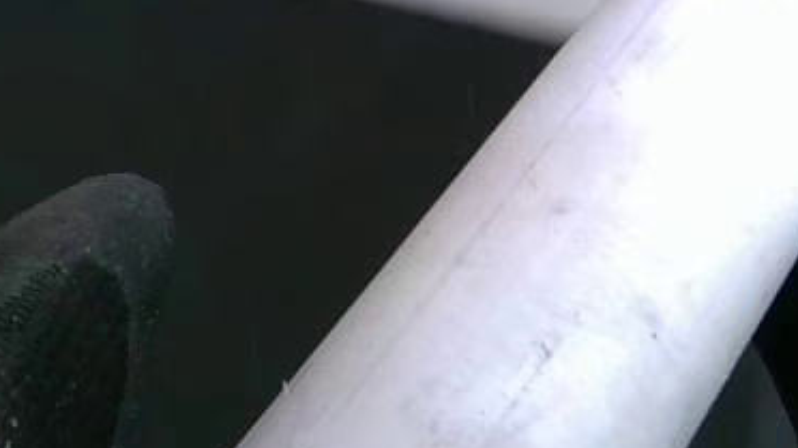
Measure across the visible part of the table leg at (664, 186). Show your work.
Physical span ≈ 3.1 cm
Edge pixels: (536, 82), (782, 282)
Span in the image = √((782 - 536)² + (282 - 82)²) = 317 px
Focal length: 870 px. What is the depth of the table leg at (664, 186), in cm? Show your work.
Distance = focal length · physical span / span in the image = 870 · 3.1 / 317 = 8.5 cm
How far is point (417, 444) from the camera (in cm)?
6.8
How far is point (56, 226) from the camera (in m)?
0.080
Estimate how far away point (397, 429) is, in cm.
7.0
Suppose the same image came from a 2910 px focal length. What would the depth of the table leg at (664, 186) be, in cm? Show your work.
Distance = focal length · physical span / span in the image = 2910 · 3.1 / 317 = 28.5 cm
